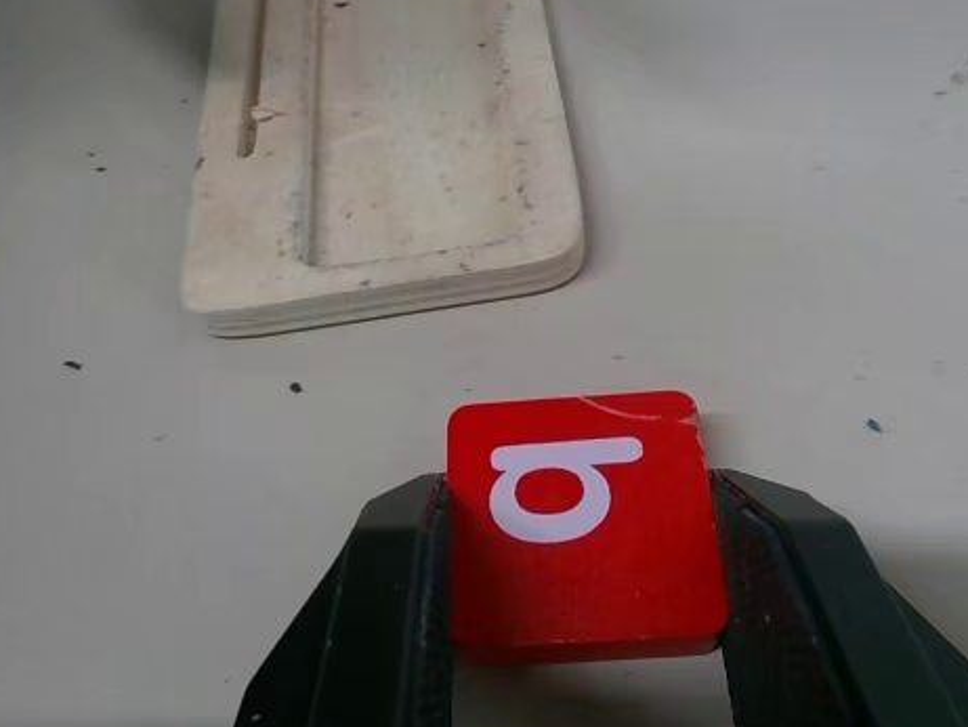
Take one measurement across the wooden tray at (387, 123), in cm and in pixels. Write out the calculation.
Physical span ≈ 6.4 cm
Edges: (202, 123), (570, 123)
Span in the image = 570 − 202 = 368 px
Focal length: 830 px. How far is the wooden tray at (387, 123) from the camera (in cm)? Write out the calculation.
Depth = focal length × physical span ÷ span in the image = 830 × 6.4 ÷ 368 = 14.4 cm
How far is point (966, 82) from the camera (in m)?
0.131
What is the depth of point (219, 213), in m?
0.131
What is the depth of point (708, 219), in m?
0.122
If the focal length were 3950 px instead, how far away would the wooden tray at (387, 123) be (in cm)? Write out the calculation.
Depth = focal length × physical span ÷ span in the image = 3950 × 6.4 ÷ 368 = 68.7 cm
